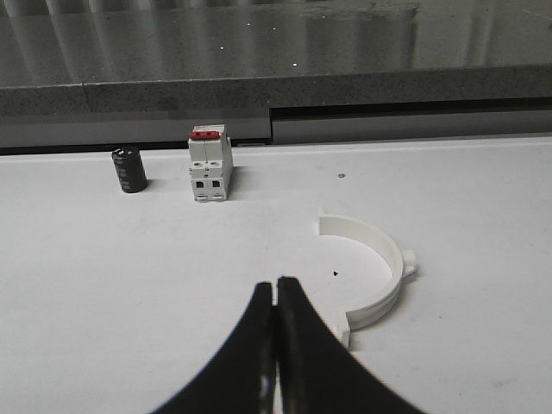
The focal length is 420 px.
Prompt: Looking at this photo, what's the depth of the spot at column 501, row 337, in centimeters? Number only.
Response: 29.8

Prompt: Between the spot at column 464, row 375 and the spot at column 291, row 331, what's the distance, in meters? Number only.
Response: 0.240

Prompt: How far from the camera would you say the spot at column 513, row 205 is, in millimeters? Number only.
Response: 430

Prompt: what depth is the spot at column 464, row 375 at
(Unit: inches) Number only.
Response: 10.8

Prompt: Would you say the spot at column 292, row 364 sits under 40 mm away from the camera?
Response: no

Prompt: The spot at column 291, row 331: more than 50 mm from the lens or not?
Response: yes

